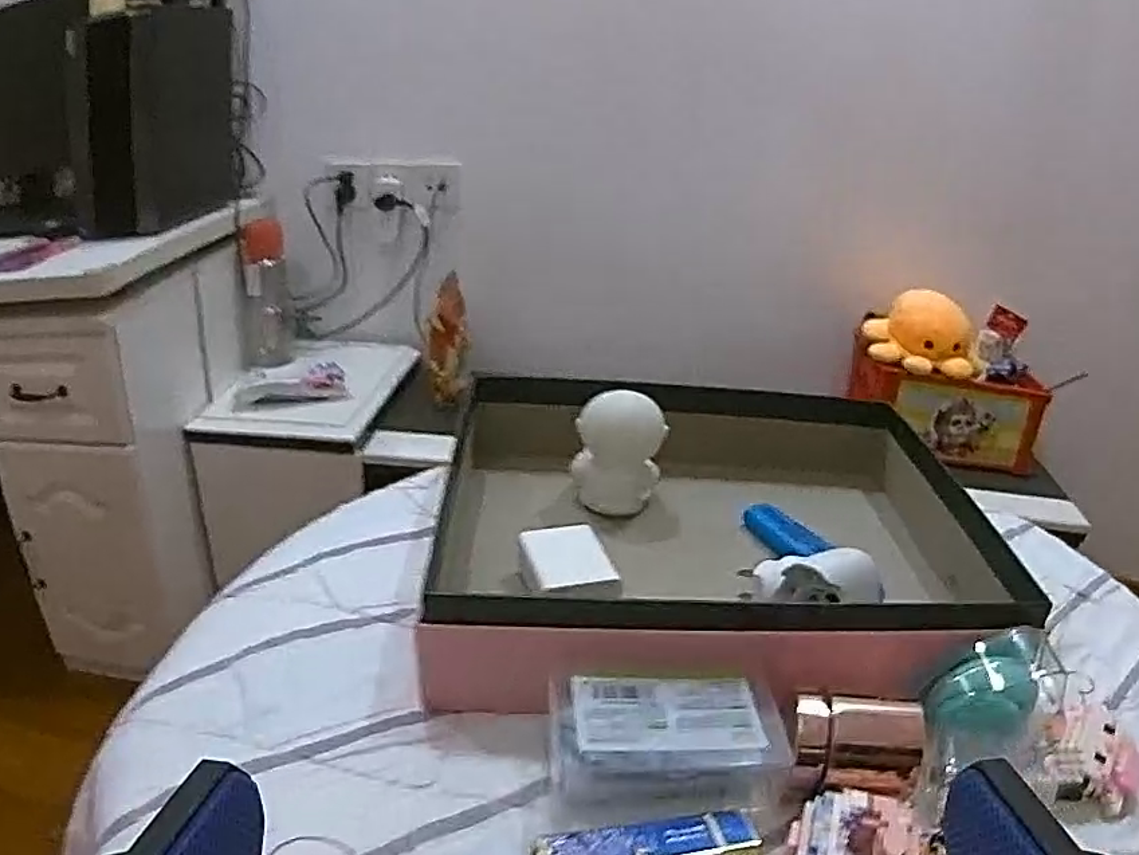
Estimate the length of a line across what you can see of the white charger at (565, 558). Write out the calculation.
Actual size: about 4.3 cm
Edges: (520, 560), (608, 558)
Apparent size = sqrt((608 - 520)^2 + (560 - 558)^2) = 88 px
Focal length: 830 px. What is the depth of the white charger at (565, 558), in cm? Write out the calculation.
Depth = focal length * actual size / apparent size = 830 * 4.3 / 88 = 40.6 cm
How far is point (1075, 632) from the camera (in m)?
0.410
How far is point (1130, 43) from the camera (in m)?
1.102
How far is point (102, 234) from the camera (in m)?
1.065
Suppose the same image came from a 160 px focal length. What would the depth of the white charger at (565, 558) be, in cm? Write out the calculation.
Depth = focal length * actual size / apparent size = 160 * 4.3 / 88 = 7.8 cm
